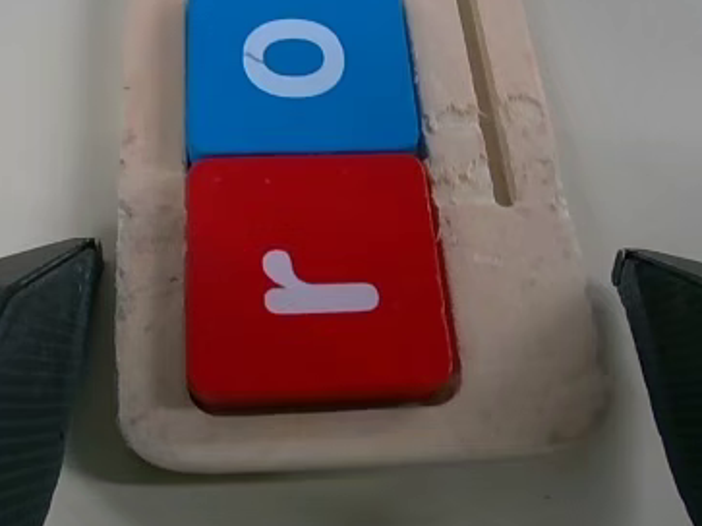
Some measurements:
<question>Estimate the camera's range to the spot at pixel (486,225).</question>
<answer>10.2 cm.</answer>
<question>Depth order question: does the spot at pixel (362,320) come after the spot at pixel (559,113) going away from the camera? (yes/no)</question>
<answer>No.</answer>
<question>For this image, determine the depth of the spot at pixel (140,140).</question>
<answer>10.0 cm.</answer>
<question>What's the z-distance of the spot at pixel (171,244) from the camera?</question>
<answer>9.1 cm.</answer>
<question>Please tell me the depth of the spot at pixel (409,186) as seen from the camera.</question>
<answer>9.7 cm.</answer>
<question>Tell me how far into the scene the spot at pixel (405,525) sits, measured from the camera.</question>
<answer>9.8 cm.</answer>
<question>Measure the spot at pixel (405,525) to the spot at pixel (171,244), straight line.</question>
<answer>4.6 cm.</answer>
